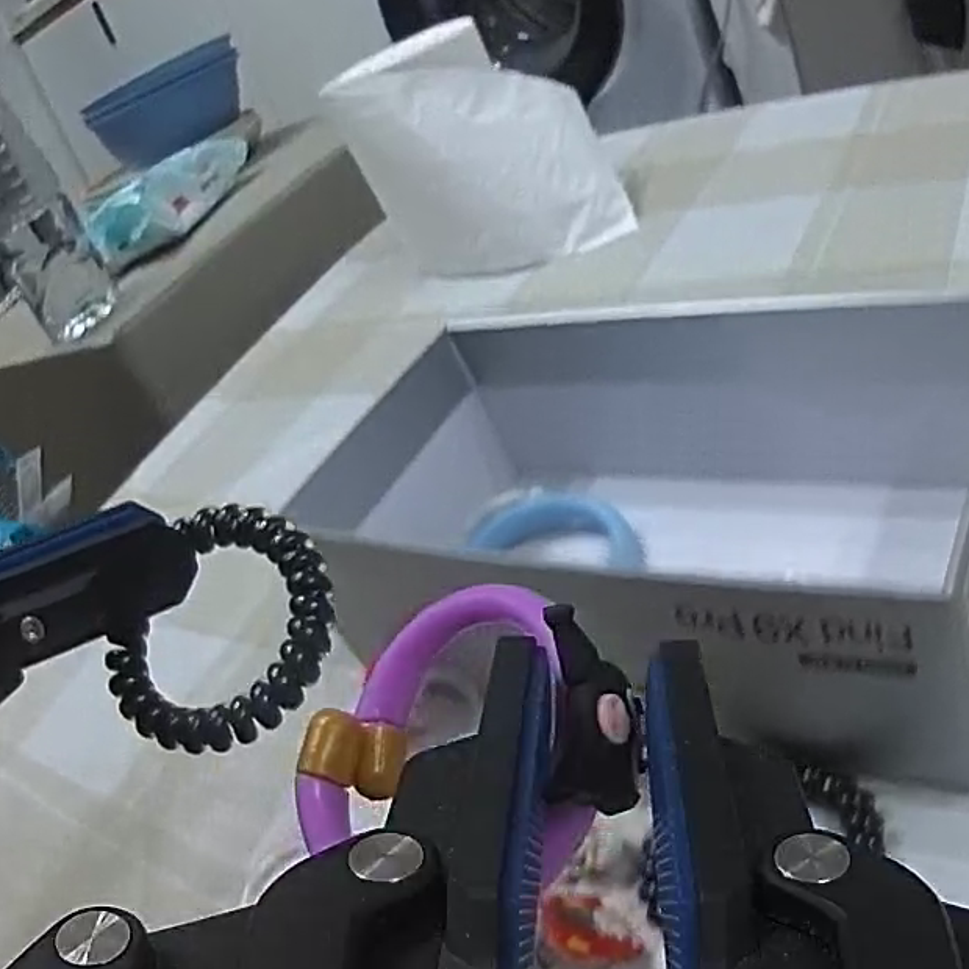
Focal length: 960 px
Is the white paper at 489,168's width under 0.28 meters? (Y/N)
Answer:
Y
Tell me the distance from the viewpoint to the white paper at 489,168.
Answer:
0.485 meters
